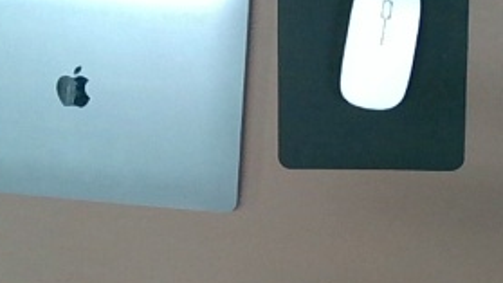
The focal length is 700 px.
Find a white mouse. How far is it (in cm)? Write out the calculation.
Position in the image: (388, 4)
Edges: (346, 36), (414, 48)
Apparent size = √((414 - 346)² + (48 - 36)²) = 69 px
Physical size ≈ 5.7 cm
Depth = focal length · physical size / apparent size = 700 · 5.7 / 69 = 57.8 cm
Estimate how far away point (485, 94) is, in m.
0.61
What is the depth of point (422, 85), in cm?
60.8
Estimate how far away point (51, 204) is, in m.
0.64
